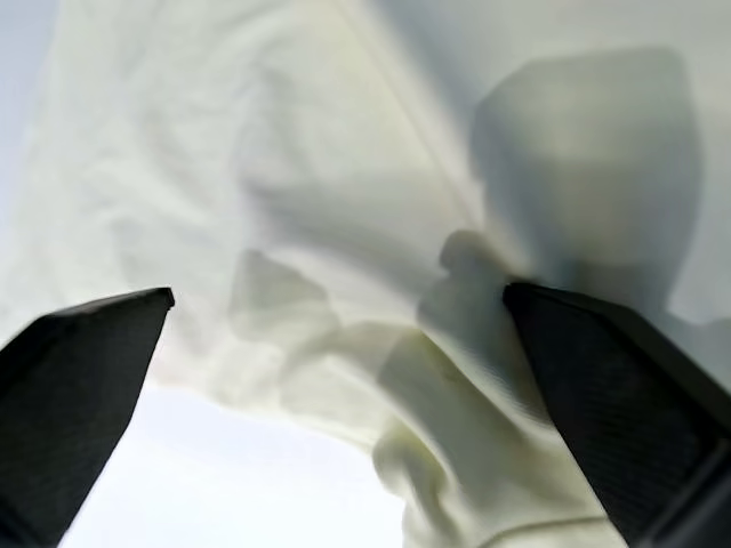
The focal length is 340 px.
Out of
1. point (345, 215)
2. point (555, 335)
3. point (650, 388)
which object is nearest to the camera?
point (650, 388)

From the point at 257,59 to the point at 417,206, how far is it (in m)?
0.098

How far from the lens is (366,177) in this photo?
10.1 cm

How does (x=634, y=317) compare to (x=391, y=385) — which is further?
(x=391, y=385)

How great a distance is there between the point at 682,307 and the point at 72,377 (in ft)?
0.427

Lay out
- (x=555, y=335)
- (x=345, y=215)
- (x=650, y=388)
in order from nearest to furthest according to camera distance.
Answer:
(x=650, y=388), (x=555, y=335), (x=345, y=215)

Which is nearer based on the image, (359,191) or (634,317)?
(634,317)

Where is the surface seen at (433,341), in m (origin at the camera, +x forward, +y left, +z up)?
(0.094, -0.018, -0.014)

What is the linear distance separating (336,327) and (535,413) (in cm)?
5.9

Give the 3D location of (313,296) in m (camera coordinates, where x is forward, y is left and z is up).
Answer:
(0.111, 0.018, -0.002)

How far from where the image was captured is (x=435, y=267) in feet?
0.307

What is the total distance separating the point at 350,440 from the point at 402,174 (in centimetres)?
8.4

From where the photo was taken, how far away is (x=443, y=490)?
3.45 inches

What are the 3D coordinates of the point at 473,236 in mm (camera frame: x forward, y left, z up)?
(90, -27, 14)

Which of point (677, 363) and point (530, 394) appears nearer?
point (677, 363)

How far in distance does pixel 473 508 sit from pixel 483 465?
0.010 meters

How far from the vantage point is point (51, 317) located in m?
0.065

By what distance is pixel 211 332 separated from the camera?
5.34 inches

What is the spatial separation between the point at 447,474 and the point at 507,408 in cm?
2.2

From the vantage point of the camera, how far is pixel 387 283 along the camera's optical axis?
3.84 inches

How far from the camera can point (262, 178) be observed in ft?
0.383

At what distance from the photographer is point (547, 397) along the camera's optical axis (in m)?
0.077

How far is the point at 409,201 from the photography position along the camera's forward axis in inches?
3.79
